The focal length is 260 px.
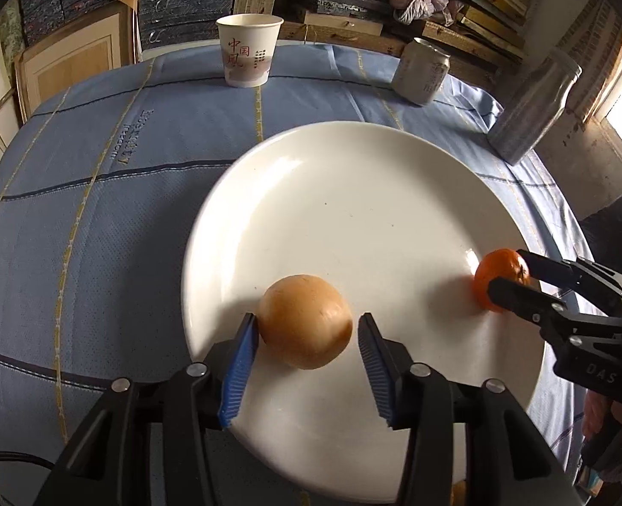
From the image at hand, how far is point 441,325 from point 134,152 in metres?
0.284

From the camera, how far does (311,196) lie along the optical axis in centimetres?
17.8

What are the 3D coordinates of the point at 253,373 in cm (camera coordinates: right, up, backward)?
(-2.8, -5.9, -11.6)

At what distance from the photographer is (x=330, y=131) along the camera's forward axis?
0.596 ft

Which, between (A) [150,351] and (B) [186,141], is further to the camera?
(B) [186,141]

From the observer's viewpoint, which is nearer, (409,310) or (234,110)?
(409,310)

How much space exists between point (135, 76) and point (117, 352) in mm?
355

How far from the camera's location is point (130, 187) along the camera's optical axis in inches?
6.64

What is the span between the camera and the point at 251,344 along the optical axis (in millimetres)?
104

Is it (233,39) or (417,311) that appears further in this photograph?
(233,39)

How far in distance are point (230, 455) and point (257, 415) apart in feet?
0.146

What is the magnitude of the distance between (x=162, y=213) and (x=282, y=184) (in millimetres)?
88

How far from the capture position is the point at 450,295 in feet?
0.546

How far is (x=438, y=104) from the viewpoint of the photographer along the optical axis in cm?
32.7

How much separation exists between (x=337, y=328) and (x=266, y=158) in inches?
4.40

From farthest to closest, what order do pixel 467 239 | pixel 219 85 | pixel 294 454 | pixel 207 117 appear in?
1. pixel 219 85
2. pixel 207 117
3. pixel 467 239
4. pixel 294 454

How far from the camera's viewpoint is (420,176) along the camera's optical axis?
205 millimetres

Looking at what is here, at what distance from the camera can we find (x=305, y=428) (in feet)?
0.350

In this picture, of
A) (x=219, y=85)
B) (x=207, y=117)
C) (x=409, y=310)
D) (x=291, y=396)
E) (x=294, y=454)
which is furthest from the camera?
(x=219, y=85)

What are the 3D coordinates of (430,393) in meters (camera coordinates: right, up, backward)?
(0.035, -0.040, -0.063)

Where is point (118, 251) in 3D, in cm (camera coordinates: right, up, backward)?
(-13.1, 0.2, -14.5)

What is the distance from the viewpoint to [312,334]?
0.106m

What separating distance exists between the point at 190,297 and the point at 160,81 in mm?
312
